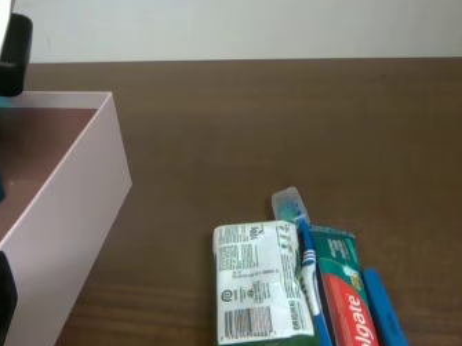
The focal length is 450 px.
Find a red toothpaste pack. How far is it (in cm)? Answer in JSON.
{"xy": [356, 338], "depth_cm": 24.1}
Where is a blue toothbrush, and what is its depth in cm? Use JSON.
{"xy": [288, 204], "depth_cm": 34.5}
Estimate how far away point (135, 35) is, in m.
0.64
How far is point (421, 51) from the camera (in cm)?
60.2
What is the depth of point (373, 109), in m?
0.49
